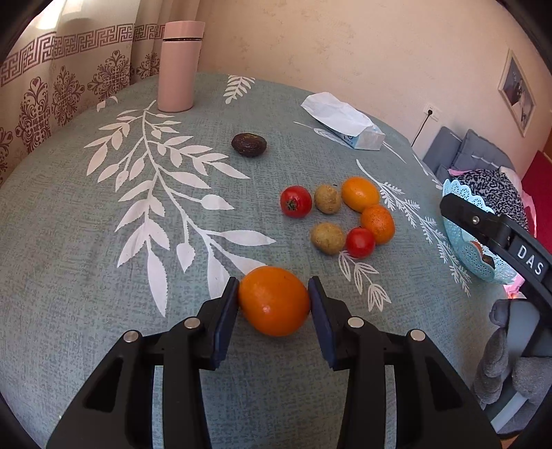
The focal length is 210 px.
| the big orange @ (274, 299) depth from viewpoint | 10.1 cm. |
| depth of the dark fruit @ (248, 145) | 22.4 cm. |
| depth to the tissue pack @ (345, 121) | 32.0 cm. |
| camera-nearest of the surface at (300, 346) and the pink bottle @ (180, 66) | The surface at (300, 346). |
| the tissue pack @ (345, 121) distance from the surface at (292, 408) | 38.5 cm. |
